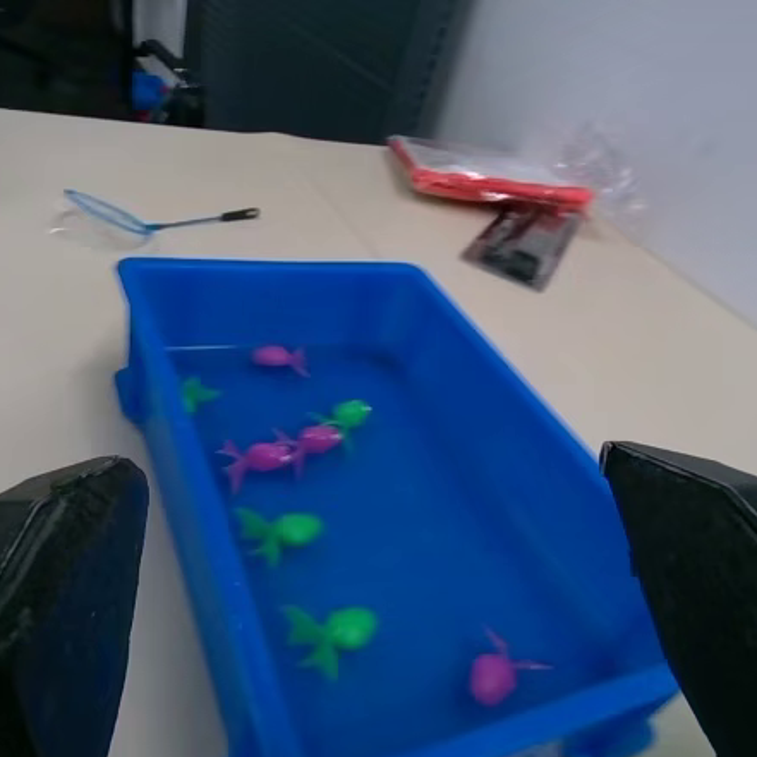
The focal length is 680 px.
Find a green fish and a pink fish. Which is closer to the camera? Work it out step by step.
Green fish: pixel (347, 627), depth ≈ 27.5 cm
Pink fish: pixel (263, 455), depth ≈ 33.9 cm
Depths: 27.5 < 33.9
Closer to the camera: green fish
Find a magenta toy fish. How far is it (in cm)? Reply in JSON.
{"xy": [493, 678], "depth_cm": 27.0}
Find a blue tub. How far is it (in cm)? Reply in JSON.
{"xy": [466, 510], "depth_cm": 34.7}
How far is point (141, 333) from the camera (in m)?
0.312
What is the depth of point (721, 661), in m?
0.072
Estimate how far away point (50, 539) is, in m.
0.068
